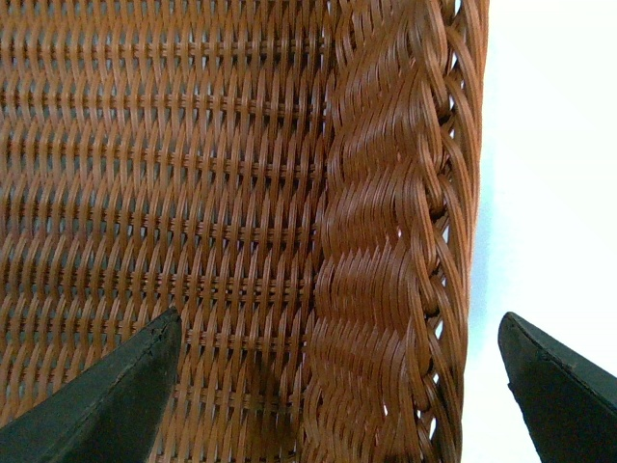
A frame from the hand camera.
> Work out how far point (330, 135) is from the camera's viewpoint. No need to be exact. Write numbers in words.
six inches
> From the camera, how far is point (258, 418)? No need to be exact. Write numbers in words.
six inches
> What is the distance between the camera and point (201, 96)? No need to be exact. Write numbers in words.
six inches
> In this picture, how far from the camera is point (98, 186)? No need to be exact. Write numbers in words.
six inches
